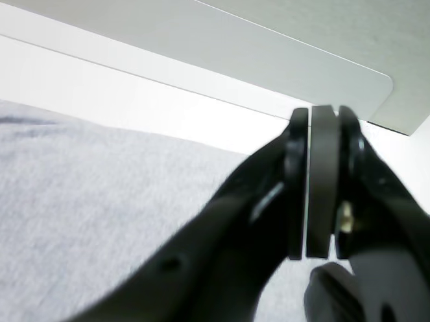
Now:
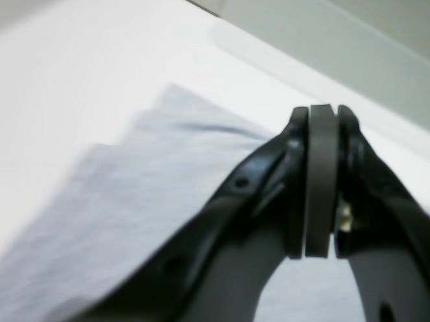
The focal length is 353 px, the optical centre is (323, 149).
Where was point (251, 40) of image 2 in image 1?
[42, 20]
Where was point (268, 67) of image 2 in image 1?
[64, 47]
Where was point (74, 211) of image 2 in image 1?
out of view
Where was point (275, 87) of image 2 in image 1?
[74, 68]
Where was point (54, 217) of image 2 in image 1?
out of view
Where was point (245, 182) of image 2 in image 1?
on the gripper
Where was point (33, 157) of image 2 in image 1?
out of view
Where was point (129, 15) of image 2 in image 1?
out of view
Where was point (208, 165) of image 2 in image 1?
out of view
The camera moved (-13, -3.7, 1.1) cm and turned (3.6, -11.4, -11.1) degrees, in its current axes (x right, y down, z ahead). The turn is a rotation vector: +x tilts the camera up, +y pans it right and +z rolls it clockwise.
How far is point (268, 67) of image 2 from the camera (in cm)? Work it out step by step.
Same point in image 1: (64, 47)
Lens distortion: small
Without the rotation = (64, 47) rotated by (-3.6, 11.4, 11.1) degrees = (181, 44)
Parallax in x = 181 - 268 = -87 px
Pixels from centre = 181 - 323 = -142 px
Depth = (focal length * move right - pixels from centre * move ahead) / parallax = (353 * (-13) - (-142) * 1.1) / (-87) = (-4589 - (-156.2)) / (-87) = -4432.8 / (-87) = 51.0 cm
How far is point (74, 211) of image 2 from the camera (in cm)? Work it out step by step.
Same point in image 1: out of view, so can't triangulate
Depth by eye ≈ 28.1 cm
